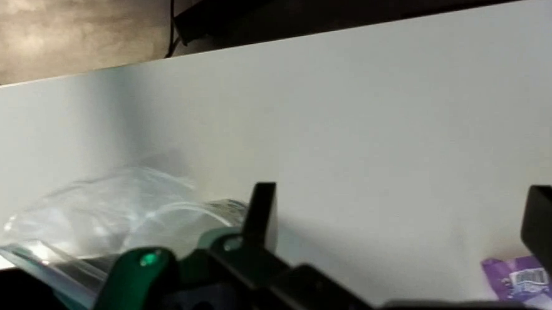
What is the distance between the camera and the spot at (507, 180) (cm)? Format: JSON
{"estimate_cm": 39.5}

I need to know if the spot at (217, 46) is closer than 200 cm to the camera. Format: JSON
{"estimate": true}

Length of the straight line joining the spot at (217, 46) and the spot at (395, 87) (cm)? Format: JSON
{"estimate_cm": 98.6}

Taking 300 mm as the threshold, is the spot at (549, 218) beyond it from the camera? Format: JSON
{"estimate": false}

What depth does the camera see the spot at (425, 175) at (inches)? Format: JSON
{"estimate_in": 15.9}

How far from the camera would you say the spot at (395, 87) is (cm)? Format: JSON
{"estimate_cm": 40.5}

